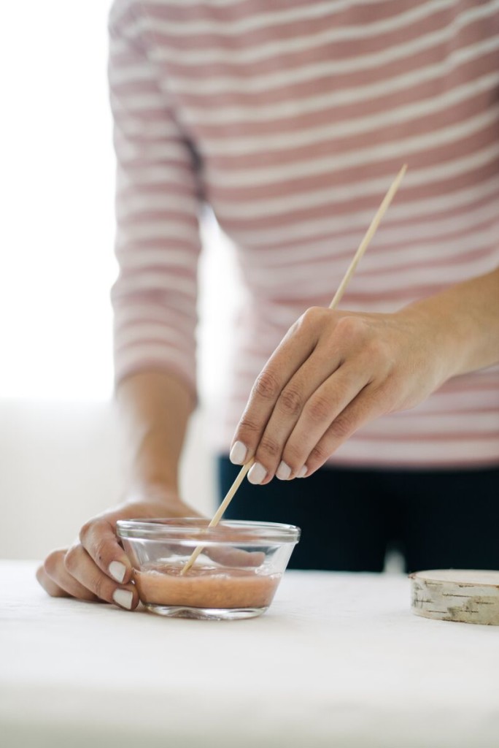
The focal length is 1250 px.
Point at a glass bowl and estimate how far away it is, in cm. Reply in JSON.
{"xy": [213, 572], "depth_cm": 63.8}
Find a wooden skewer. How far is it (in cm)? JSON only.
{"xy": [333, 304], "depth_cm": 68.9}
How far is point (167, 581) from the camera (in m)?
0.637
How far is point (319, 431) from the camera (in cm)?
64.9
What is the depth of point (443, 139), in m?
0.903
